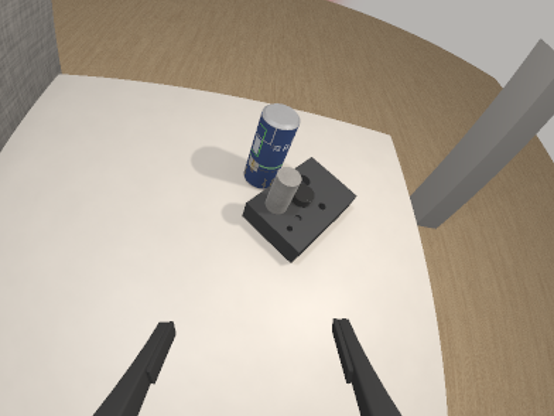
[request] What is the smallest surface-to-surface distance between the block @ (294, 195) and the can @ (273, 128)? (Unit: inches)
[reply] 0.4 inches
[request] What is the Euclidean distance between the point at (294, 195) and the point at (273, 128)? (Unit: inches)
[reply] 4.1 inches
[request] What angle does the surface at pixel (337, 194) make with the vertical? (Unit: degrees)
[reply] 90°
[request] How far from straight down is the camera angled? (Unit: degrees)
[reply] 38°
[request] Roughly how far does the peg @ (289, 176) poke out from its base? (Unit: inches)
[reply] 2.5 inches
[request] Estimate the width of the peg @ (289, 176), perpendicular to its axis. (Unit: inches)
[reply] 1.3 inches
